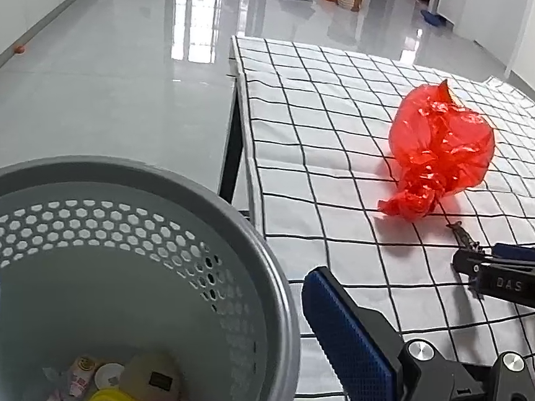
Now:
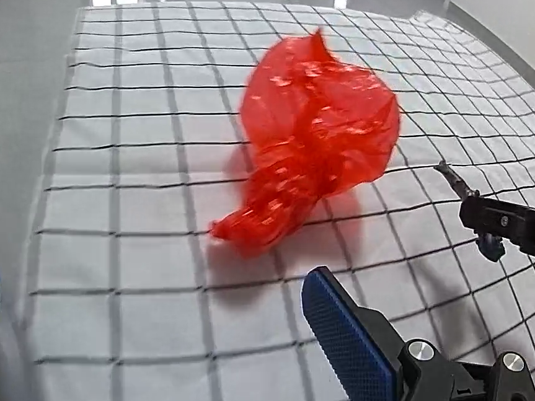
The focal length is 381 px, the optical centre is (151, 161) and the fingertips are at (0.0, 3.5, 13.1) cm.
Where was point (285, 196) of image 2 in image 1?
[432, 183]
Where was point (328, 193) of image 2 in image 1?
[449, 191]
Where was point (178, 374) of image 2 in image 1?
[371, 294]
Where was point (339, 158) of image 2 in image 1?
[457, 168]
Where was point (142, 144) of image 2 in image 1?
[318, 147]
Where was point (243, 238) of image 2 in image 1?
[407, 209]
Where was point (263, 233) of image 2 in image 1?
[420, 205]
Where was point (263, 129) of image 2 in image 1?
[409, 143]
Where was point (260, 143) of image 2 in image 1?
[406, 152]
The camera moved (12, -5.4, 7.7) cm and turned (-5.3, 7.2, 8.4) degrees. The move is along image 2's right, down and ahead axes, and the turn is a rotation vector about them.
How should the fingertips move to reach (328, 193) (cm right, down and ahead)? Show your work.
Match in image 1: (449, 191)
Lens distortion: too large to triangulate
Depth ≈ 21.1 cm
Right of the camera ≈ 10.7 cm
Down from the camera ≈ 1.9 cm
Offset = (right, down, depth) - fingertips = (10.7, 1.9, 21.1) - (0.0, 3.5, 13.1) = (10.7, -1.6, 8.0) cm
If I closed now, would that point be between the fingertips? no
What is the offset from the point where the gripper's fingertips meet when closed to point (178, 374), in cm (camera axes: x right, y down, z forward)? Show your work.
Match in image 1: (371, 294)
Lens distortion: significant, but it mostly cancels in the depth
Without the rotation = (371, 294) rotated by (5.3, -7.2, -8.4) degrees = (320, 222)
Disparity in y = 222 - 374 = -152 px
Pixels from centre = 222 - 161 = 61 px
Depth = (focal length * move down - pixels from centre * move ahead) / disparity = (381 * (-5.4) - 61 * 7.7) / (-152) = (-2057.4 - 469.7) / (-152) = -2527.1 / (-152) = 16.6 cm
Right of the camera ≈ 1.4 cm
Down from the camera ≈ 10.4 cm
Offset = (right, down, depth) - fingertips = (1.4, 10.4, 16.6) - (0.0, 3.5, 13.1) = (1.4, 6.9, 3.5) cm
If I closed now, would that point be between the fingertips? no
